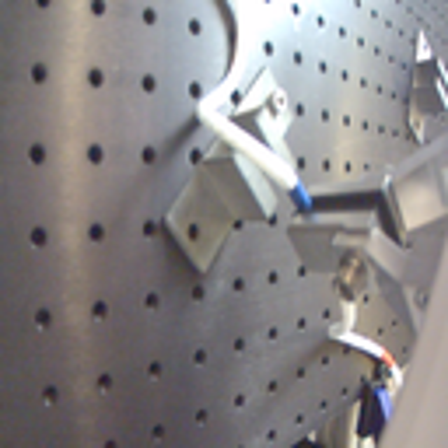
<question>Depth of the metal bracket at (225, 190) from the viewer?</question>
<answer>about 17.2 cm</answer>
